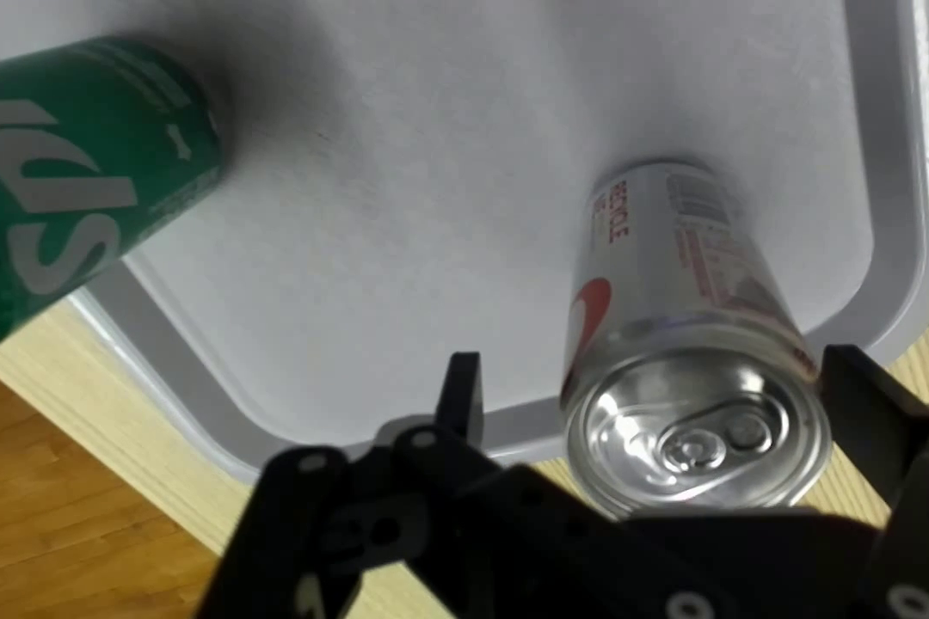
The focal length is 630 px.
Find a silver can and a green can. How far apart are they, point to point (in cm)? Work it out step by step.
Silver can: pixel (697, 424), depth: about 13.1 cm
Green can: pixel (97, 127), depth: about 16.0 cm
Offset across the image: about 16.1 cm
Depth offset = 16.0 - 13.1 = 2.9 cm
Distance = sqrt(offset across the image^2 + depth offset^2) = sqrt(16.1^2 + 2.9^2) = 16.4 cm
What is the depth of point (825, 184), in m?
0.205
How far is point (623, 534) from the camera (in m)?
0.080
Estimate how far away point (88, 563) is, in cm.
162.9
